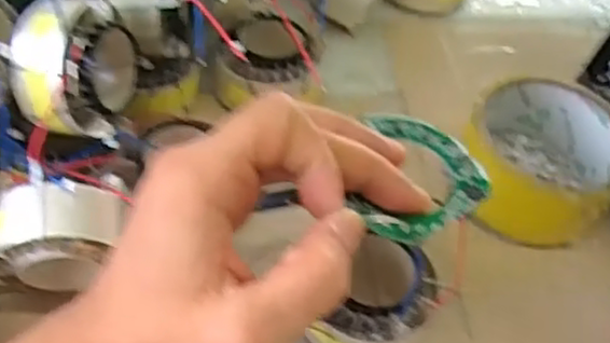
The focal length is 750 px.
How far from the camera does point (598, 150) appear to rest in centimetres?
45.2

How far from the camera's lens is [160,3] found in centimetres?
37.8

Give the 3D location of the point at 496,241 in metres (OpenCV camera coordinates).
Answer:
(0.102, 0.038, 0.435)

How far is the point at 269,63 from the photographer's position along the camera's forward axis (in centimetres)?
43.9

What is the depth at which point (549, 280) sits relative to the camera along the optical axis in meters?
0.426

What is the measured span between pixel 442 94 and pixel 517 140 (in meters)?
0.058

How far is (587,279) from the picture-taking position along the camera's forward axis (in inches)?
16.86

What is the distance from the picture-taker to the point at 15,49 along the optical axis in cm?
33.2

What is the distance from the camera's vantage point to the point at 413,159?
32.9cm

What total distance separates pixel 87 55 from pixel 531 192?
0.234 metres

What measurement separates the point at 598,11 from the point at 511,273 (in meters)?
0.255

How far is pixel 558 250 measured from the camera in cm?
43.7

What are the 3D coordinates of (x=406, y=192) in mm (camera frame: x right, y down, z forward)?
(38, 8, 299)

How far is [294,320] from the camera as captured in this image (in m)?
0.241

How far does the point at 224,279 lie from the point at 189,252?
0.015 m

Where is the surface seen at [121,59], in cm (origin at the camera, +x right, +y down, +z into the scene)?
(-9.4, -5.7, 36.9)
